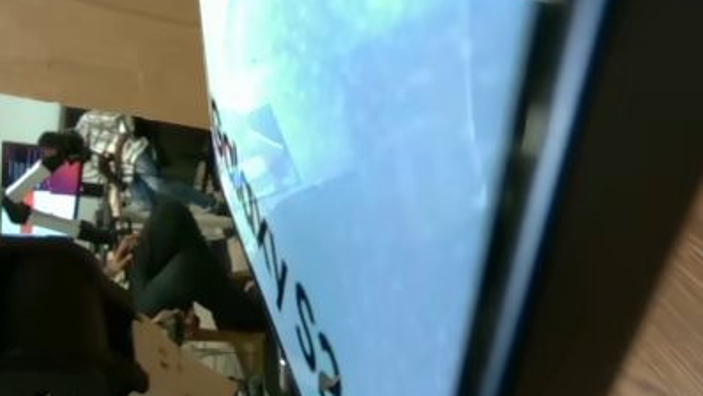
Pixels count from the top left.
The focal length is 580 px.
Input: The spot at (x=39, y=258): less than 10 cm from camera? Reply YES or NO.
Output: NO.
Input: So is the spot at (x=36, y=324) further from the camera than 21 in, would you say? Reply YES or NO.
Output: NO.
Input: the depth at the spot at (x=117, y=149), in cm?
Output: The camera is 360.1 cm from the spot at (x=117, y=149).
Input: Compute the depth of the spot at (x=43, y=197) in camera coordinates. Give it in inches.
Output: Somewhere near 99.9 in.
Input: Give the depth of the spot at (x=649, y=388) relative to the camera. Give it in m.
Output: The depth is 0.365 m.
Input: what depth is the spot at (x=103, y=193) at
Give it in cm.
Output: It's roughly 289.6 cm from the lens.
